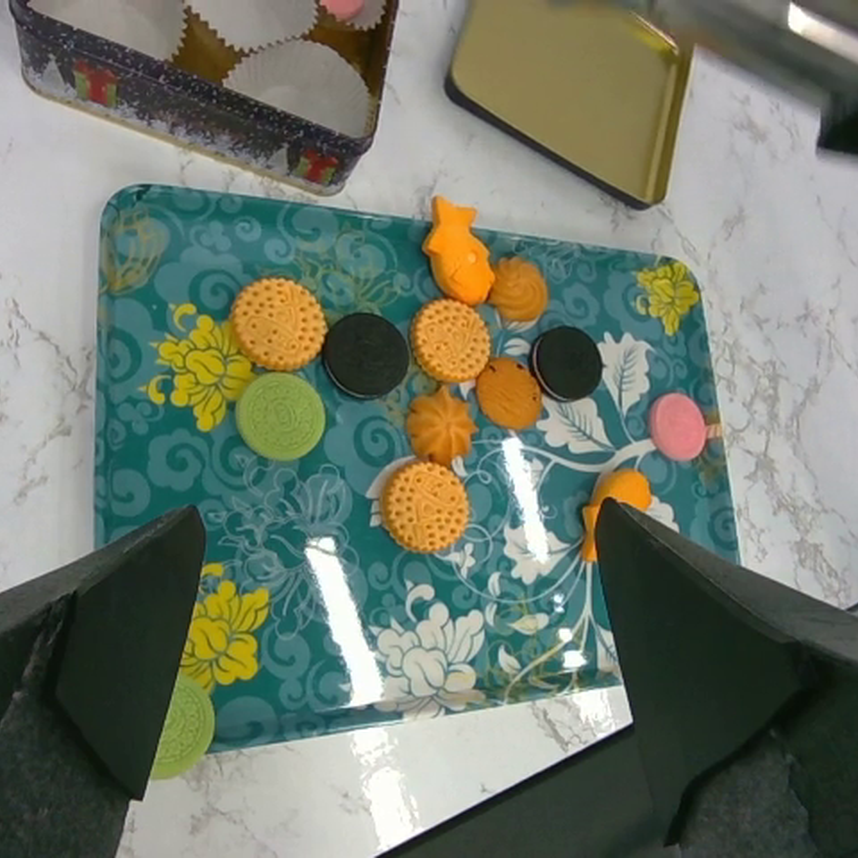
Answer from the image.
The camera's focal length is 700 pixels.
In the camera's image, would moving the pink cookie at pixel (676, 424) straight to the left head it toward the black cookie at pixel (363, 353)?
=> yes
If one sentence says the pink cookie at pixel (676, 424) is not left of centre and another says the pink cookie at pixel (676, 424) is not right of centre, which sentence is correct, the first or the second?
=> the first
